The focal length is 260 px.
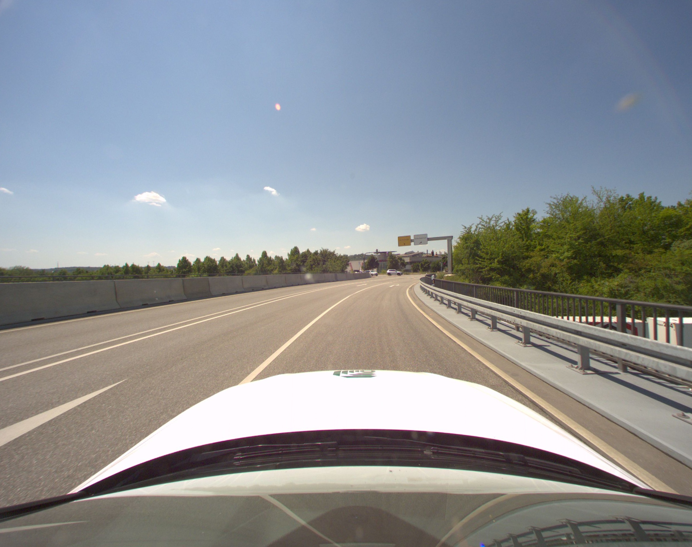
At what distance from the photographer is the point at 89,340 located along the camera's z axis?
5.96 m

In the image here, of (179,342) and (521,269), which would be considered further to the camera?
(521,269)

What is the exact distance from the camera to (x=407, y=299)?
1521 cm

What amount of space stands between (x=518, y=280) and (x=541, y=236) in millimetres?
6185

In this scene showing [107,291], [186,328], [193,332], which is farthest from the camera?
[107,291]

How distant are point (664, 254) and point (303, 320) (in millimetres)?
36842

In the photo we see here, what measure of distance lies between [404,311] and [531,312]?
5.08 metres

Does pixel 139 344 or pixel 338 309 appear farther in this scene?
pixel 338 309

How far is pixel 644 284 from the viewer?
23.8m

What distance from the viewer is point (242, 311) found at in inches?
403

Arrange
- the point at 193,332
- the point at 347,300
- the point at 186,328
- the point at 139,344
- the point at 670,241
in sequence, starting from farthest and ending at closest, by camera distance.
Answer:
the point at 670,241 > the point at 347,300 > the point at 186,328 > the point at 193,332 > the point at 139,344

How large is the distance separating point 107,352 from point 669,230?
150 ft

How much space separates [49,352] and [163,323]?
2.91 metres

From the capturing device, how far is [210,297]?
15469mm

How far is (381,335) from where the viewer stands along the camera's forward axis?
6.39 meters

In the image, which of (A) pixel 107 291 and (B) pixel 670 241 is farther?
(B) pixel 670 241

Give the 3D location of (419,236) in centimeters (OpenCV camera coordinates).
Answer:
(1338, -691, 5090)

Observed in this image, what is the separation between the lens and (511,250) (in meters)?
31.9

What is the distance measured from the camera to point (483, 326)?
22.4ft

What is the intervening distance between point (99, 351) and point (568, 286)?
36.1 m

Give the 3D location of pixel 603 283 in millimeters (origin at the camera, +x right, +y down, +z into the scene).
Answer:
(25300, 1165, 25909)

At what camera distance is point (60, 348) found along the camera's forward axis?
5.30 metres

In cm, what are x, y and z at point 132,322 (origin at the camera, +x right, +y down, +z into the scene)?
(-680, 156, 805)
